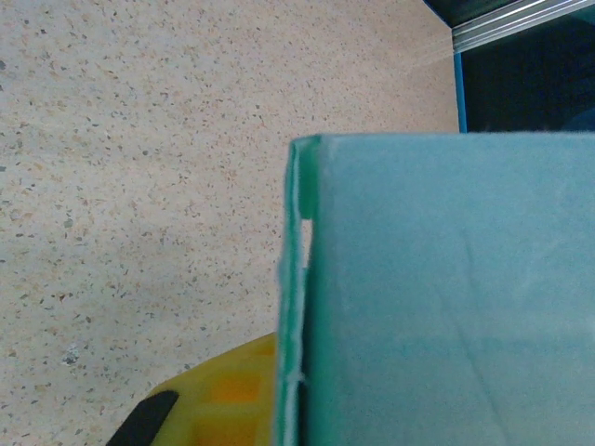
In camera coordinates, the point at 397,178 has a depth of 6.1 cm.
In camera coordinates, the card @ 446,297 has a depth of 5.5 cm.
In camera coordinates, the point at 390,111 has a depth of 47.6 cm.
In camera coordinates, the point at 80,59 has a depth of 20.5 cm.
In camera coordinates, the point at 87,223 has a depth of 20.3 cm.
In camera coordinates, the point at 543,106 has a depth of 64.6 cm.
